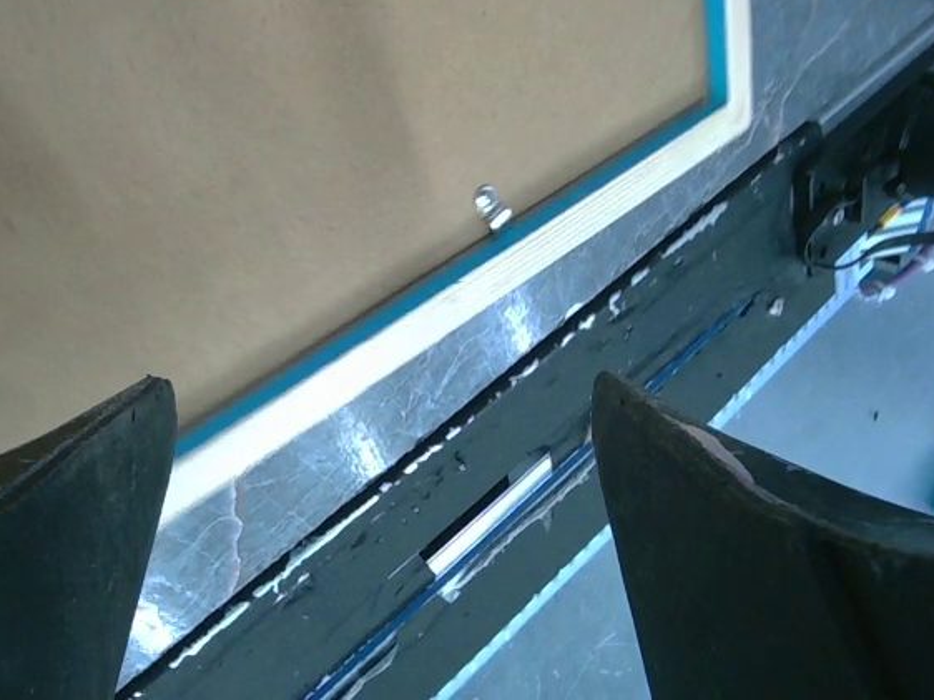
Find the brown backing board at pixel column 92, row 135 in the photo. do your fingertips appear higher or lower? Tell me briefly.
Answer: In the photo, the fingertips appear lower than the brown backing board at pixel column 92, row 135.
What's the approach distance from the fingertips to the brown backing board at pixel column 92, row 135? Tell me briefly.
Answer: 5.7 centimeters more.
